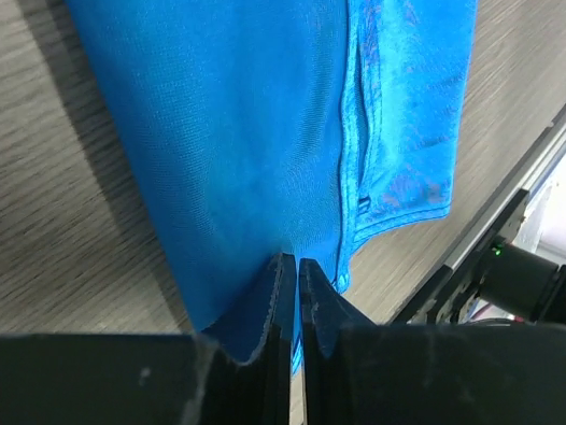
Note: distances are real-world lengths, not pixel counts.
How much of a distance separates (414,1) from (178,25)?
0.10 metres

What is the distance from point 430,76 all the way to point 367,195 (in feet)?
0.18

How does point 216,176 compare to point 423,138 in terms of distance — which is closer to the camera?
point 216,176

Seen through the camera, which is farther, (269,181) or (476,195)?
(476,195)

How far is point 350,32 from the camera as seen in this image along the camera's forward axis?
133 mm

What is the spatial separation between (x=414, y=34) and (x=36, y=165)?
5.31 inches

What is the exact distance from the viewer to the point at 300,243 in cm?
15.5

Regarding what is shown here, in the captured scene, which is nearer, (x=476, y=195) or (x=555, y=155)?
(x=476, y=195)

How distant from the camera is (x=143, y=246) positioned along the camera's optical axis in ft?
0.39

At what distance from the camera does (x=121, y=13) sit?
3.23 inches

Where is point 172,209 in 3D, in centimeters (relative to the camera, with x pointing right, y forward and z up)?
(-2.8, 11.1, 0.1)

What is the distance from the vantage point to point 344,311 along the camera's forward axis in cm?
9.2

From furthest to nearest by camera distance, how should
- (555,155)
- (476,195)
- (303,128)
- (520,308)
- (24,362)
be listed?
(555,155) > (520,308) > (476,195) > (303,128) > (24,362)

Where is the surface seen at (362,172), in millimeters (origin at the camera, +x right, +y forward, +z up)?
(32, 168, 16)

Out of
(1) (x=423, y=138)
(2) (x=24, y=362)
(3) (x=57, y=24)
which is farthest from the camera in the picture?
(1) (x=423, y=138)

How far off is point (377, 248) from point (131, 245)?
0.15m

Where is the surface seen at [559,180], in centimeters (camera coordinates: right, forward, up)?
(41.8, 61.4, 4.9)

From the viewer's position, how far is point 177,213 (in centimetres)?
11.2

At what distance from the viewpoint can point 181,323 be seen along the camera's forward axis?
0.14 meters

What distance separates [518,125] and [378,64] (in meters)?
0.26

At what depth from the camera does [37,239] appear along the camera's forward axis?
9.8cm

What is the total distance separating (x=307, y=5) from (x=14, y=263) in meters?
0.10

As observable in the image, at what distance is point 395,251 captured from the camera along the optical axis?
25.5cm
